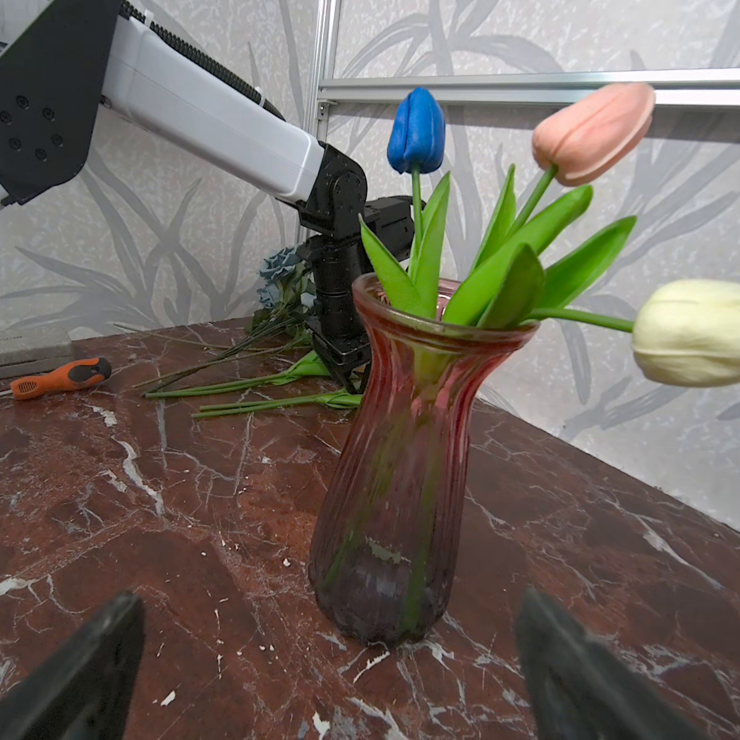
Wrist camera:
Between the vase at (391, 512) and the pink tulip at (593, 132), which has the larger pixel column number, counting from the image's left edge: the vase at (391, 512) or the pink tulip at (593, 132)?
the pink tulip
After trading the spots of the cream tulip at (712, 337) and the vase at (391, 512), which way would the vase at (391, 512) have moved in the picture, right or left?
right
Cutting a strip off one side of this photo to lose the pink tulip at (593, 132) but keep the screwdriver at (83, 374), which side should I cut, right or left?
right
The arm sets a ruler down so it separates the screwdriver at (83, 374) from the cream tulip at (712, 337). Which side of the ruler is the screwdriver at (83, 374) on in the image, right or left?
left
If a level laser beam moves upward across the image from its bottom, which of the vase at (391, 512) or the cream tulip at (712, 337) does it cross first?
the vase
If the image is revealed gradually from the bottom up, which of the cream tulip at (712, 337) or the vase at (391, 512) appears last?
the cream tulip
